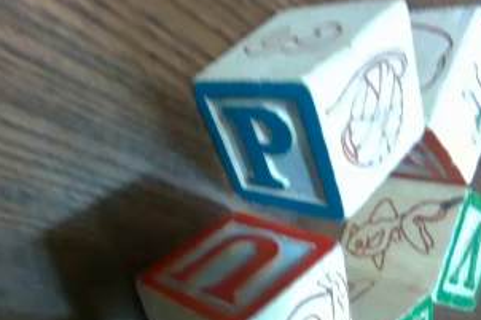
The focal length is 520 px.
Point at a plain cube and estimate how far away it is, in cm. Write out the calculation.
Pixel: (459, 58)
Edge pixels: (447, 181), (465, 6)
Size in the image = √((465 − 447)² + (181 − 6)²) = 176 px
Physical size ≈ 3.9 cm
Depth = focal length × physical size ÷ size in the image = 520 × 3.9 ÷ 176 = 11.5 cm
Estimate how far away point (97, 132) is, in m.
0.091
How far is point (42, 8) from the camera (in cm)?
8.0
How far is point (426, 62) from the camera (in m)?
0.113
